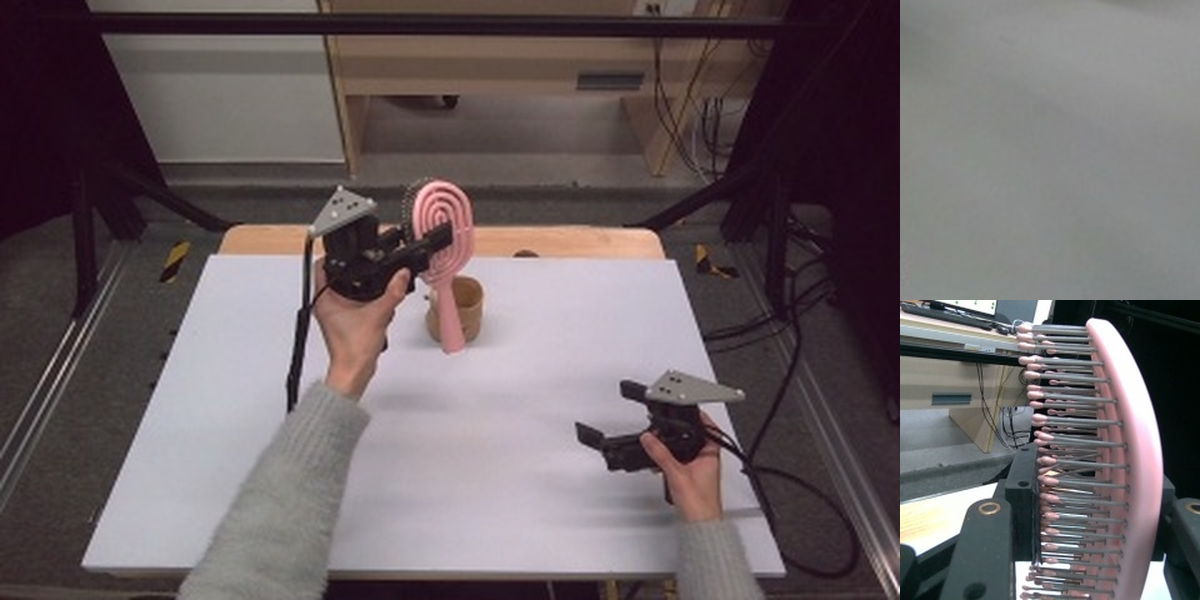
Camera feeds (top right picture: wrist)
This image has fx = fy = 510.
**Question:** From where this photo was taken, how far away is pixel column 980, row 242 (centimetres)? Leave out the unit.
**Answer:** 18.7

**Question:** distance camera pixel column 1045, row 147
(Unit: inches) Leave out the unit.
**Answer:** 8.4

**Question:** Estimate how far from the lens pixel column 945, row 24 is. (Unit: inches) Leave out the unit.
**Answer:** 11.7

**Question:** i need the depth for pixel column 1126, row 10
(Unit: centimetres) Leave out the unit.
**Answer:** 27.2

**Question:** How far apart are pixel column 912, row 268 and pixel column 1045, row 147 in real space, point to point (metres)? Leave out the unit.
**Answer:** 0.070

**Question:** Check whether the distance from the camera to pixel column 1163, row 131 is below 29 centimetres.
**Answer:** Yes

